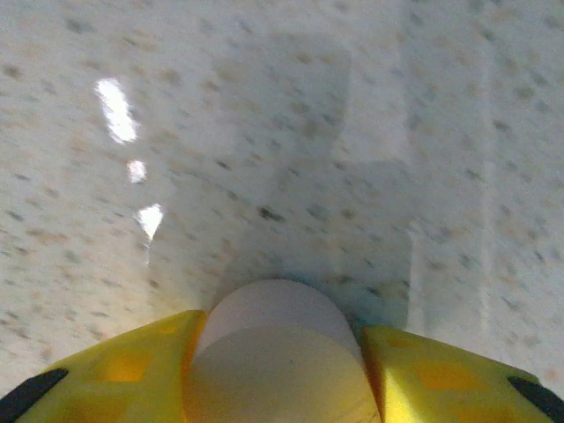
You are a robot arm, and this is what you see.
Q1. Give me the range from the camera to the pale pinkish oval case located at [274, 331]. [centimeters] Leave out the unit.
A1. 6.4

Q2. Now find how far the pale pinkish oval case located at [274, 331] is from the surface at [129, 201]. [centimeters] Leave out the unit.
A2. 4.7

Q3. Please tell me the depth of the surface at [424, 268] as seen from the camera. [centimeters] Leave out the unit.
A3. 8.8

Q4. Could you work out the distance between the surface at [165, 164] and the surface at [204, 77]? [centimeters] Leave out the unit.
A4. 2.2

